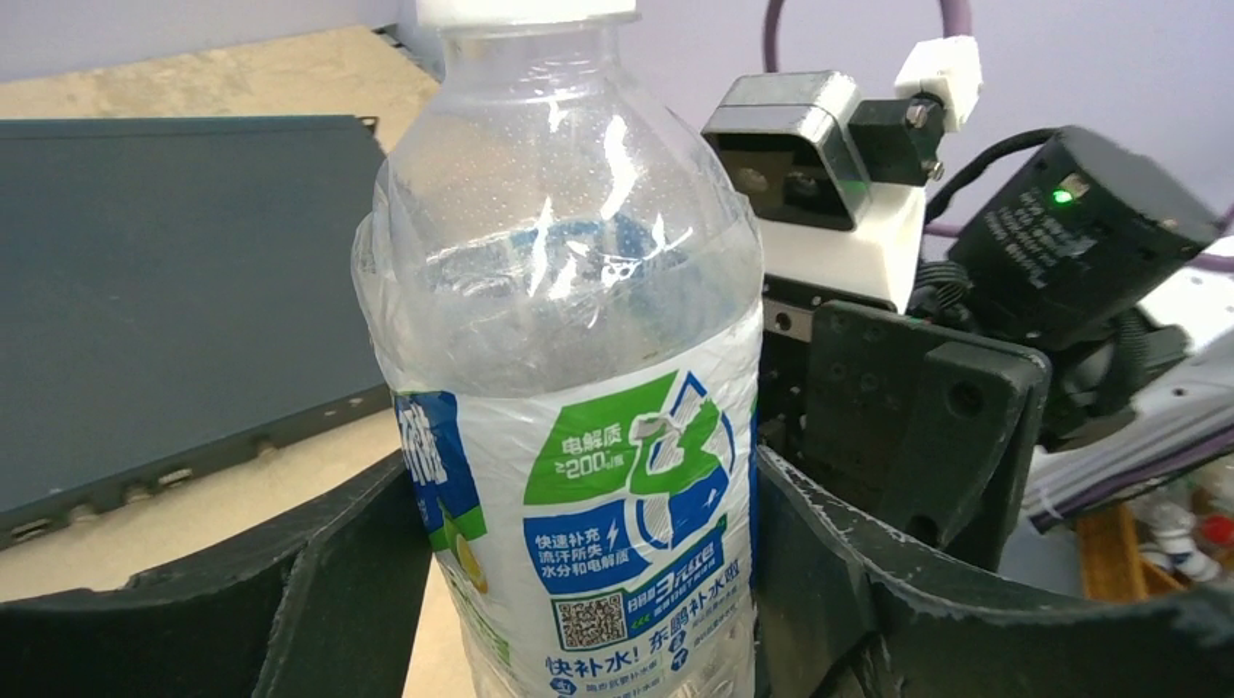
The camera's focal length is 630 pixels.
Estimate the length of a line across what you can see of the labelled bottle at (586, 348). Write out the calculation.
Physical size ≈ 6.0 cm
Edges: (374, 348), (760, 348)
Apparent size = 760 - 374 = 386 px
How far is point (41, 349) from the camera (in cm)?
34.9
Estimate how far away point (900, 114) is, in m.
0.160
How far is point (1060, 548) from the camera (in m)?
0.760
